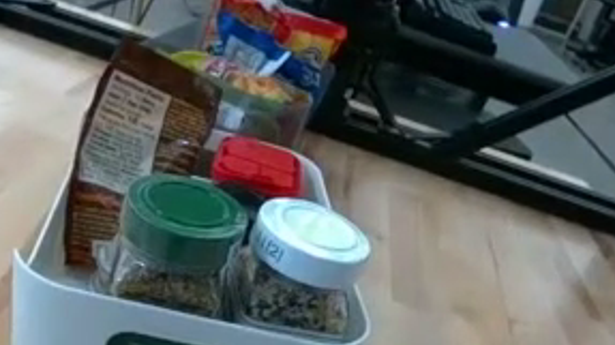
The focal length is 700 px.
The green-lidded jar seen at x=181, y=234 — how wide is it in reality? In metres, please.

About 0.038 meters

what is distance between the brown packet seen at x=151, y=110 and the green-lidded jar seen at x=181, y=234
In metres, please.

About 0.169 meters

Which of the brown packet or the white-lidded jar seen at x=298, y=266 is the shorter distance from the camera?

The white-lidded jar

